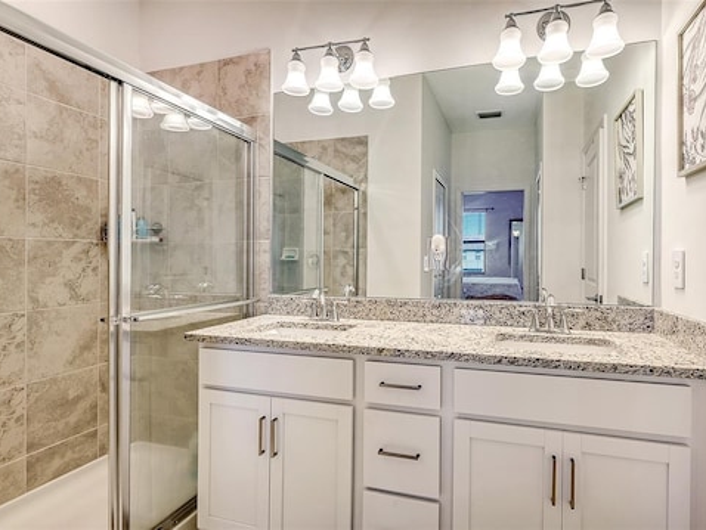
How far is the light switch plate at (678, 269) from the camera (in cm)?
146.0
